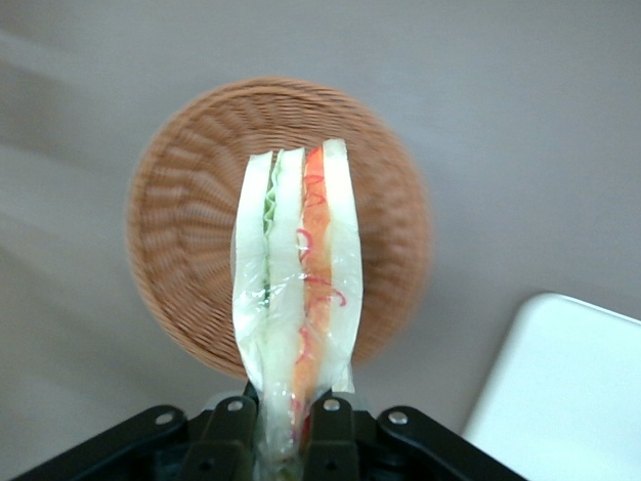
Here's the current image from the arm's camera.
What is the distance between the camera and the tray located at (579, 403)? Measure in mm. 419 millimetres.
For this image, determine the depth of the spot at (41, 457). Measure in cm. 51.3 centimetres.
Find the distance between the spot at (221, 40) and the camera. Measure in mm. 410 millimetres.
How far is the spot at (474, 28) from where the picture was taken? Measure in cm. 38.0 centimetres.
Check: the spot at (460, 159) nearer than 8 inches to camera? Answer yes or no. No.
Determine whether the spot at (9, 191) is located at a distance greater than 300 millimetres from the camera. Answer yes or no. Yes.
